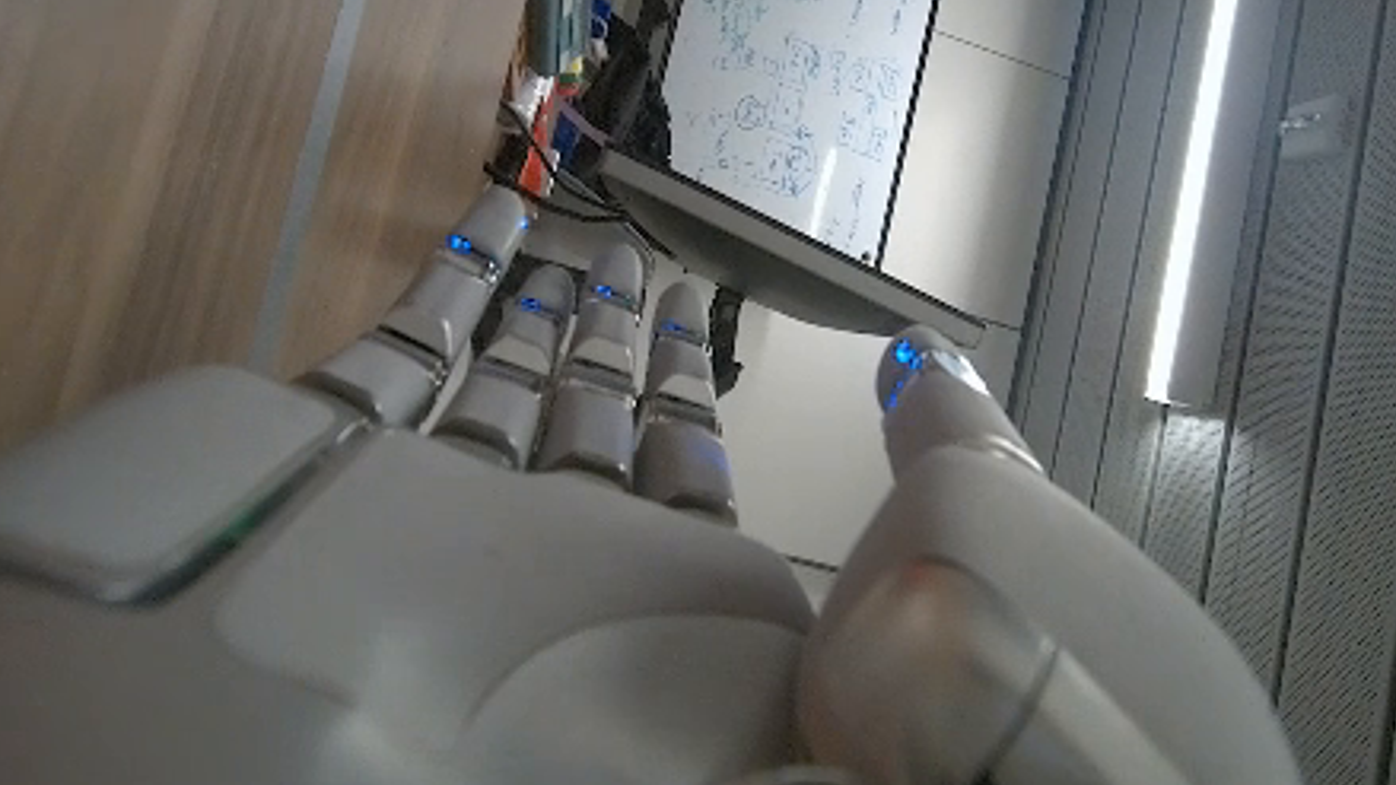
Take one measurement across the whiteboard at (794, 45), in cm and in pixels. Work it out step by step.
Actual size ≈ 73.4 cm
Endpoints: (677, 18), (919, 74)
Size in the image = √((919 − 677)² + (74 − 18)²) = 248 px
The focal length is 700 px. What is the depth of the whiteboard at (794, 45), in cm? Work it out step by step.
Depth = focal length × actual size ÷ size in the image = 700 × 73.4 ÷ 248 = 207.2 cm
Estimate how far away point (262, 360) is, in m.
0.245
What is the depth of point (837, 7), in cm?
206.2
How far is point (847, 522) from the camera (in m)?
2.518
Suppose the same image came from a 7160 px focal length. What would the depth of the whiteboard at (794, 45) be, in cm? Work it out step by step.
Depth = focal length × actual size ÷ size in the image = 7160 × 73.4 ÷ 248 = 2119.1 cm
